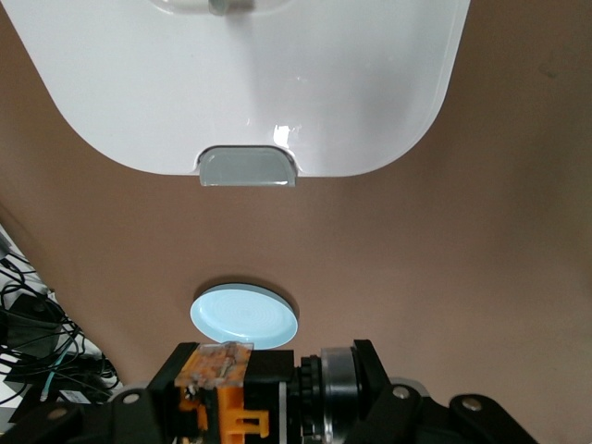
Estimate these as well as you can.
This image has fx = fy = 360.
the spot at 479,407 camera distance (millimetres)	99
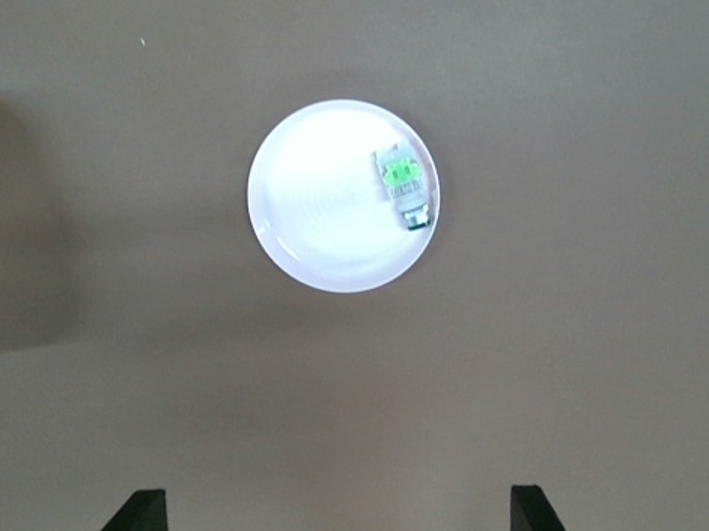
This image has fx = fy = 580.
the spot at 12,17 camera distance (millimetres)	547
